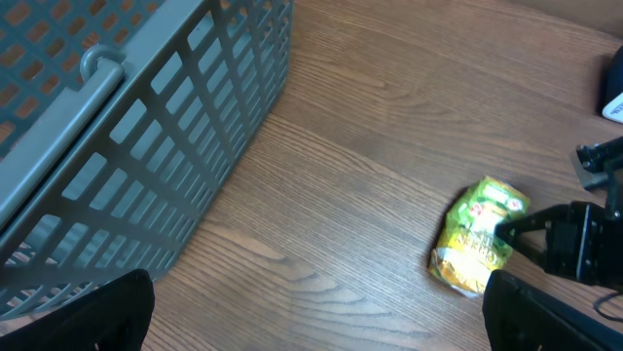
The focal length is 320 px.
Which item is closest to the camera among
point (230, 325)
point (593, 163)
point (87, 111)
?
point (87, 111)

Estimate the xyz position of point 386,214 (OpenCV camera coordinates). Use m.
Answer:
(0.091, 0.048, 0.393)

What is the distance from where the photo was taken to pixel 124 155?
0.590 ft

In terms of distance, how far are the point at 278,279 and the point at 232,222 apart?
89 millimetres

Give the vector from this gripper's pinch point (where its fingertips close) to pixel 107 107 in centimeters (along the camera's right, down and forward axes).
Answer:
(-9.2, -6.5, 4.7)

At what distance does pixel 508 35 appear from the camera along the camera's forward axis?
0.50 m

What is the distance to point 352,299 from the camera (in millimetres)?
358

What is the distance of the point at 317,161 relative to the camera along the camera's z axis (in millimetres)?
418

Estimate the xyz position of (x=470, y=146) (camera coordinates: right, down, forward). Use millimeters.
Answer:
(213, -40, 427)

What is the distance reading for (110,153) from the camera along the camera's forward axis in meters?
0.17

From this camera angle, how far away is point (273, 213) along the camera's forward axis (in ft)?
1.29

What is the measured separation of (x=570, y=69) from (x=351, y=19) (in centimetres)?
34.2

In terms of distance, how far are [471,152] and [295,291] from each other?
0.29 m

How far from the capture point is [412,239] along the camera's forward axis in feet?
1.25

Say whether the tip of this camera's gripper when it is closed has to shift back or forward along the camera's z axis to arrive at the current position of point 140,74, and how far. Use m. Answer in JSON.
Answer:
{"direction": "forward", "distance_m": 0.053}

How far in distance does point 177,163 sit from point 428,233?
29.4cm

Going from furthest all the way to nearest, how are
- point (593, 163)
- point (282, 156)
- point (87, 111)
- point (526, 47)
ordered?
point (526, 47)
point (282, 156)
point (593, 163)
point (87, 111)

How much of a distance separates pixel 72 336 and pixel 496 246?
0.38 metres

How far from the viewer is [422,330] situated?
1.140 ft

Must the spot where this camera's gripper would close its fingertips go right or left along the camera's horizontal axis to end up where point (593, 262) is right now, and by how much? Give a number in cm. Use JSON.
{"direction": "right", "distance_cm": 22.9}

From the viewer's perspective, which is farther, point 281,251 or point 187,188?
point 281,251

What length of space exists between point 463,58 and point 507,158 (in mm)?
170

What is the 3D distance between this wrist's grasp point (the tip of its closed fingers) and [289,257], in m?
0.29

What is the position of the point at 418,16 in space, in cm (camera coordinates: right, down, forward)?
(17.0, -26.0, 50.9)

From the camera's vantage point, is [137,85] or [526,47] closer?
[137,85]

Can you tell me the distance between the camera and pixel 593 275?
254mm
